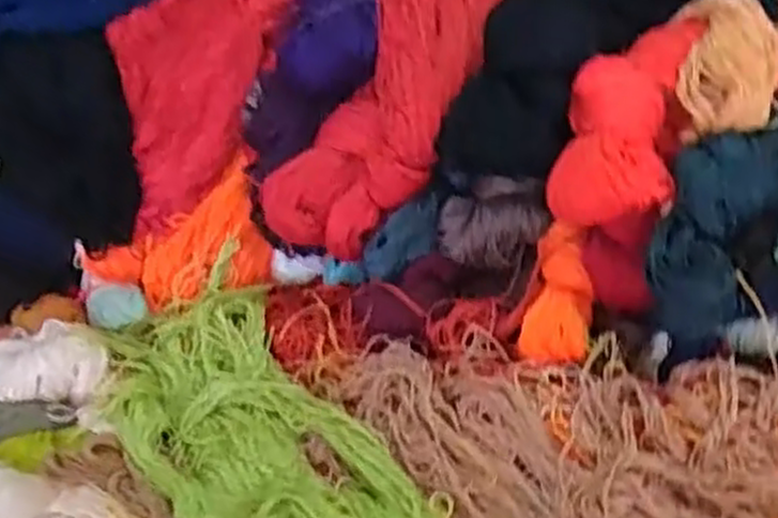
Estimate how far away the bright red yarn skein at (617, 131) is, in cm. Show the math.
Edges: (607, 57), (607, 224)
Actual size ≈ 11.7 cm
Apparent size = 224 - 57 = 167 px
Focal length ≈ 860 px
Depth = focal length × actual size / apparent size = 860 × 11.7 / 167 = 60.3 cm
